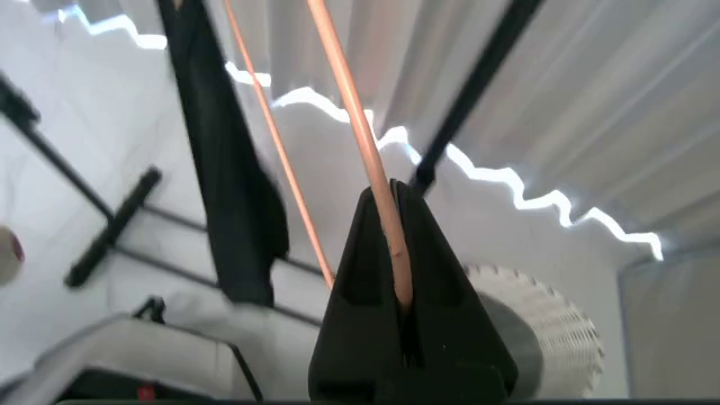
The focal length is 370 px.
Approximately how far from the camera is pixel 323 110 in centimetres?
133.3

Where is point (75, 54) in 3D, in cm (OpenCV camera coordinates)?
(-99.5, -52.1, 126.6)

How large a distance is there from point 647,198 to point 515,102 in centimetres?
55.1

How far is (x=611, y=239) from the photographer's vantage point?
133.5 centimetres

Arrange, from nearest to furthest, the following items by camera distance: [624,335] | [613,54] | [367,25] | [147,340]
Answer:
[147,340], [613,54], [367,25], [624,335]

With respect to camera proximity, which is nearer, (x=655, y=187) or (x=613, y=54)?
(x=613, y=54)

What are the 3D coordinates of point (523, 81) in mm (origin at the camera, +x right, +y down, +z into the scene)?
(451, -329, 987)

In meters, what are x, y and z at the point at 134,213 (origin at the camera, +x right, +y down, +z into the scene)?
(-0.661, 0.032, 1.068)

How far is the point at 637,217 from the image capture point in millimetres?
1231

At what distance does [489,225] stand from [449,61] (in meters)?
0.587

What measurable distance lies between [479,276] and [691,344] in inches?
28.95

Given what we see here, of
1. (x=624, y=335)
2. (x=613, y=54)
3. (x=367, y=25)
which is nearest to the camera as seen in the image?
(x=613, y=54)

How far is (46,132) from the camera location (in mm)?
1128

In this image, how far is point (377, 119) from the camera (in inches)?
49.82

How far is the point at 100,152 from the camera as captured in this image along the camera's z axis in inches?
44.53

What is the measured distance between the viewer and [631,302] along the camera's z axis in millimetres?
1183

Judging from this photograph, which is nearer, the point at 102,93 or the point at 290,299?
the point at 290,299

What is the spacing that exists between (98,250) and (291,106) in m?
0.758

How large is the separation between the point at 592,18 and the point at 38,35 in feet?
5.663

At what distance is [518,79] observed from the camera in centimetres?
98.7

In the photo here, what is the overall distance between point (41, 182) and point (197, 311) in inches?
24.07

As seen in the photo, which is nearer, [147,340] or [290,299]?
[147,340]

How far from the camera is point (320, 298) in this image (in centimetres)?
106.5
